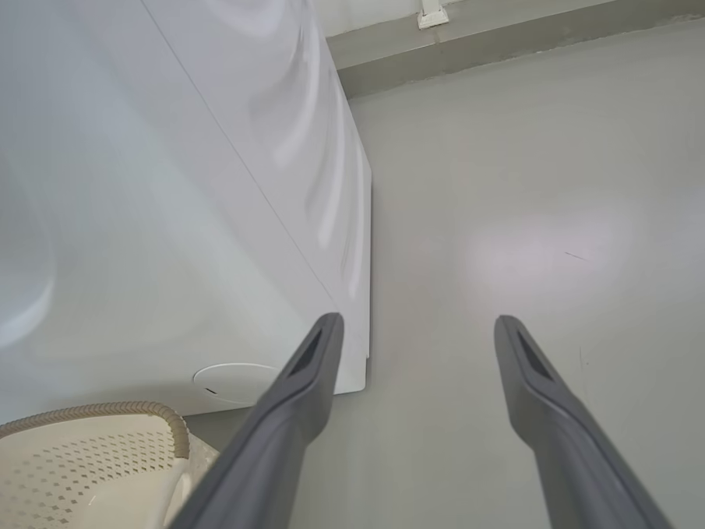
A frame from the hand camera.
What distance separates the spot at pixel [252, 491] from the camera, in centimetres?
5.4 cm
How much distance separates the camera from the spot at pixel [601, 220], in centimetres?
46.8 cm
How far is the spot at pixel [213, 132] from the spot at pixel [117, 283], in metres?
0.128 m
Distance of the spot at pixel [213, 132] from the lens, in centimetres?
23.6 cm
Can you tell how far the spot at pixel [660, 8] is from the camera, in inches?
26.8 in
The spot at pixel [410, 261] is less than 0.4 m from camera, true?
No
